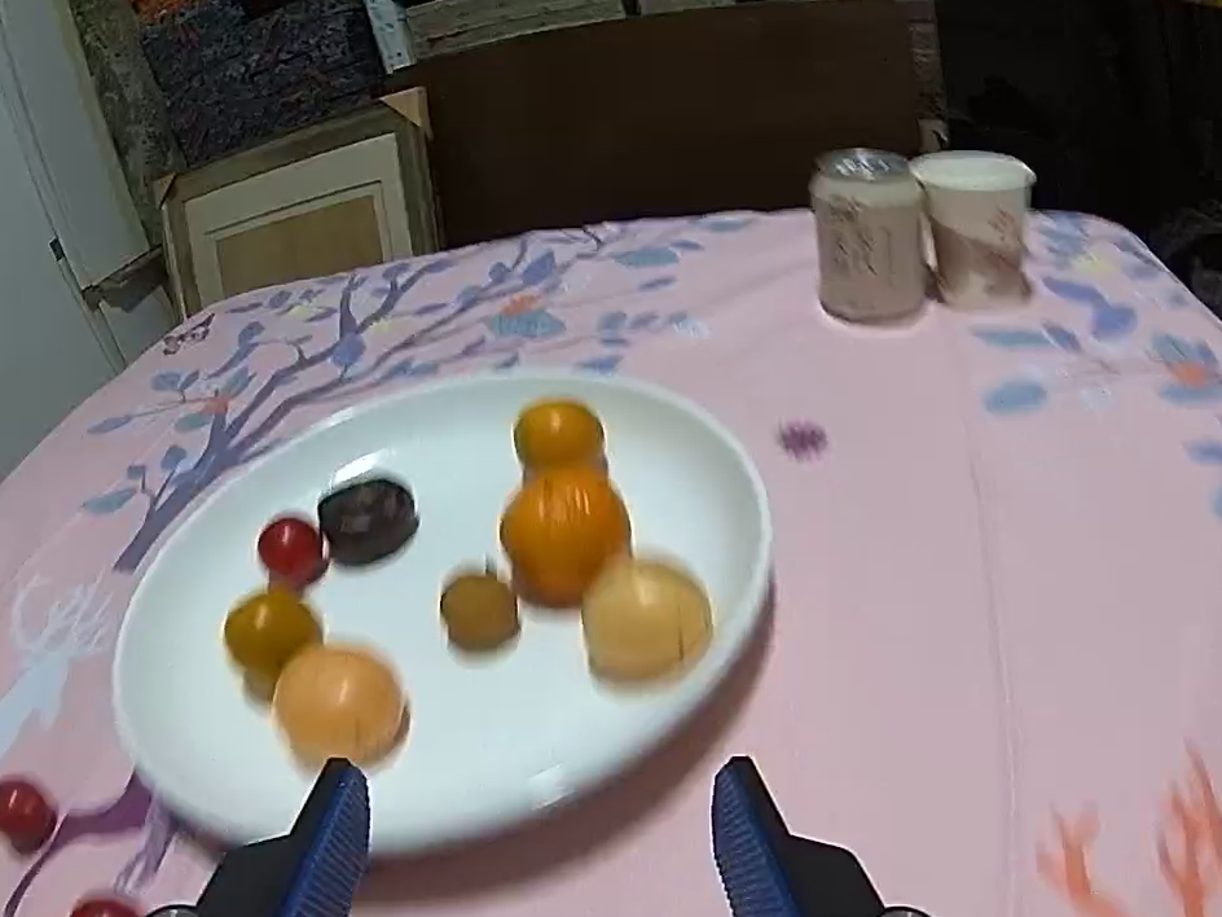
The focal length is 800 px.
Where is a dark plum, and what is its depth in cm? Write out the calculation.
Position in the image: (368, 522)
Endpoints: (322, 536), (414, 505)
Size in pixels = sqrt((414 - 322)**2 + (536 - 505)**2) = 97 px
Actual size ~ 4.1 cm
Depth = focal length * actual size / size in pixels = 800 * 4.1 / 97 = 33.8 cm
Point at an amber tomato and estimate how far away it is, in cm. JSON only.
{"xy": [271, 628], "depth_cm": 27.0}
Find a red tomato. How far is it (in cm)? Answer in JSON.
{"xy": [290, 551], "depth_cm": 32.2}
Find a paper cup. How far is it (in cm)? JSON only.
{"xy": [976, 227], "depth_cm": 36.6}
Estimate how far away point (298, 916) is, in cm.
8.5
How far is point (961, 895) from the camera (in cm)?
17.9
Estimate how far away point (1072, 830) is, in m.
0.180
